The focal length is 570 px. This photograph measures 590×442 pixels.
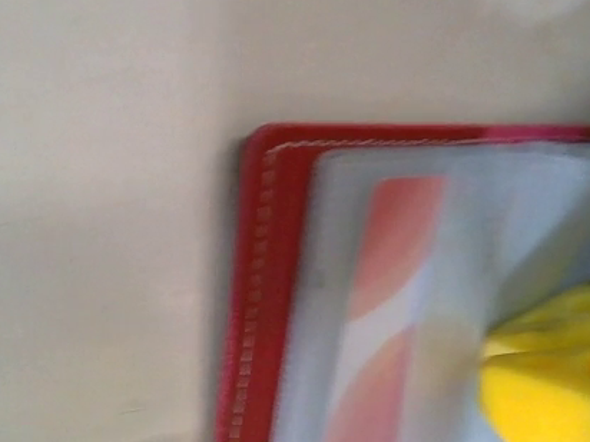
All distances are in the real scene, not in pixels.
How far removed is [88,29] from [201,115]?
2.1 centimetres

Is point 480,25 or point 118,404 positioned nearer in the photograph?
point 118,404

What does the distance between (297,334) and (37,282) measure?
0.048m

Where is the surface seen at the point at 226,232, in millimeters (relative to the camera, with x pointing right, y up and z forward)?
(-12, -2, 96)

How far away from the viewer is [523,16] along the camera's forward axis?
0.125 meters

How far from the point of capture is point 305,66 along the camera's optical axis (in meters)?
0.096

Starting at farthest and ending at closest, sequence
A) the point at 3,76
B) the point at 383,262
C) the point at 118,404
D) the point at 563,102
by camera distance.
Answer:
1. the point at 563,102
2. the point at 383,262
3. the point at 118,404
4. the point at 3,76

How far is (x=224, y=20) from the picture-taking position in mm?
85

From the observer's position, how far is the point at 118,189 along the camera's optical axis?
0.082 meters

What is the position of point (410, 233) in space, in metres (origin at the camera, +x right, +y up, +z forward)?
(0.023, -0.003, 0.115)

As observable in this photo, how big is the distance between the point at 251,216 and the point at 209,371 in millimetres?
31

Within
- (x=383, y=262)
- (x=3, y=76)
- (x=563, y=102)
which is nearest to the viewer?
(x=3, y=76)

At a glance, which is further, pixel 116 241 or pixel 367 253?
pixel 367 253

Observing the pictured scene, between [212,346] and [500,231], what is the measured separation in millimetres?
74

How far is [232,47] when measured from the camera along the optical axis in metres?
0.087

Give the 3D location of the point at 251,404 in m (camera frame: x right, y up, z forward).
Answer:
(-0.008, -0.035, 0.105)

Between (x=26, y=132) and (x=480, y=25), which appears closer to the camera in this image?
(x=26, y=132)

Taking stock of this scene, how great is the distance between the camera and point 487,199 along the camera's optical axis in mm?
128

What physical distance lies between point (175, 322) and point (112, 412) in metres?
0.019

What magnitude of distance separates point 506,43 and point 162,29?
3.06 inches

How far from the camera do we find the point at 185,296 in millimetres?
94

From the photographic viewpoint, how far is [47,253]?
78mm

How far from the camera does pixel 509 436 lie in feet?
0.430
